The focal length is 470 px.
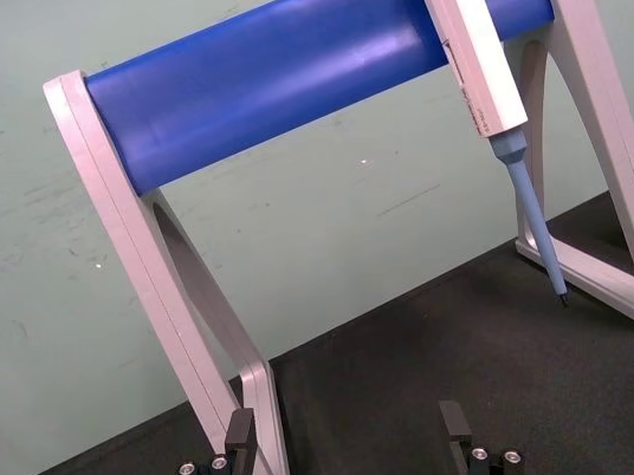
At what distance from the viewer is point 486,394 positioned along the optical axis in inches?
11.43

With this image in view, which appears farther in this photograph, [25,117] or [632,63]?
[632,63]

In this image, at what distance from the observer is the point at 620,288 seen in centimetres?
30.5

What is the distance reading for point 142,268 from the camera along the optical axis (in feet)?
0.856

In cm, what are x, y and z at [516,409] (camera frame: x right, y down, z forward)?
(11.8, 10.2, 27.1)

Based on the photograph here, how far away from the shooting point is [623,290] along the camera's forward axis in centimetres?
30.2

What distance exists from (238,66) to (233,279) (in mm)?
464

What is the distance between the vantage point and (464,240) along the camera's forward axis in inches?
28.95

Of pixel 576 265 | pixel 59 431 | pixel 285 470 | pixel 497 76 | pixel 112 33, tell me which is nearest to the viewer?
pixel 497 76

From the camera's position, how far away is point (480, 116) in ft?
0.780

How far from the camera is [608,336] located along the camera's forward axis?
0.953 ft

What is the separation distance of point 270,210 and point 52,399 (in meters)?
0.435

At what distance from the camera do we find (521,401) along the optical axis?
275 mm

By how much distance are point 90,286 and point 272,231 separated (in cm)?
26.3

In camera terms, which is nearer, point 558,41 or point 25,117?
point 558,41

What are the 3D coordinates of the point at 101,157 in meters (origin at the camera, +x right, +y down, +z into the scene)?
(-0.116, -0.043, 0.255)

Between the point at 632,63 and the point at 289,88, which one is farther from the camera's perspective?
the point at 632,63

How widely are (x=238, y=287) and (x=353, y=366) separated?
0.357 m

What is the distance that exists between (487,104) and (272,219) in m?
0.473

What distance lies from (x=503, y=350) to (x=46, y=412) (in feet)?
2.266

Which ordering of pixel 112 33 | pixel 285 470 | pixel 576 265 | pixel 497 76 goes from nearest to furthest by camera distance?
1. pixel 497 76
2. pixel 285 470
3. pixel 576 265
4. pixel 112 33

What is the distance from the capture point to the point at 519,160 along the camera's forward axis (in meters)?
0.241

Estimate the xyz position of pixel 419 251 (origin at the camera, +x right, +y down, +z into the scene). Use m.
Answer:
(0.160, 0.021, 0.731)
